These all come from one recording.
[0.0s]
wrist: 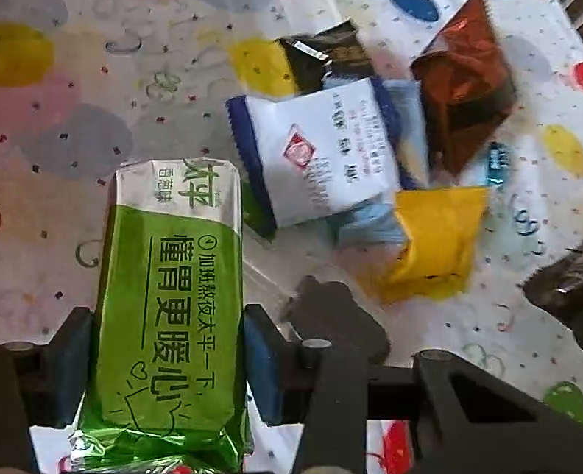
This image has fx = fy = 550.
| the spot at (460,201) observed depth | 25 cm |
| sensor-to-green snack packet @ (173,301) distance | 14 cm |
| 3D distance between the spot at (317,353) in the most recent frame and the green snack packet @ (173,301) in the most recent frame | 5 cm |
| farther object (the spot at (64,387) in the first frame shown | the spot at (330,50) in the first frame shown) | the spot at (330,50) in the first frame shown |
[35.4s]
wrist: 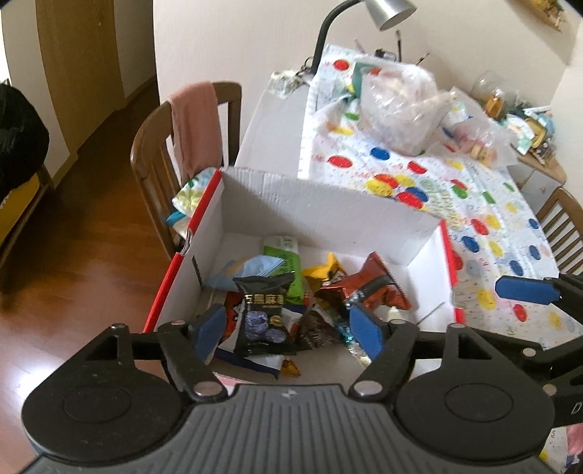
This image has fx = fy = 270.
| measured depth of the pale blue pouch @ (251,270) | 26 cm |
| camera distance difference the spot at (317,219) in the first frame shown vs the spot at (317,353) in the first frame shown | 13 cm |
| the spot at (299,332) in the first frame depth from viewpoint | 22 cm |
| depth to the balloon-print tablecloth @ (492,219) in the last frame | 46 cm |
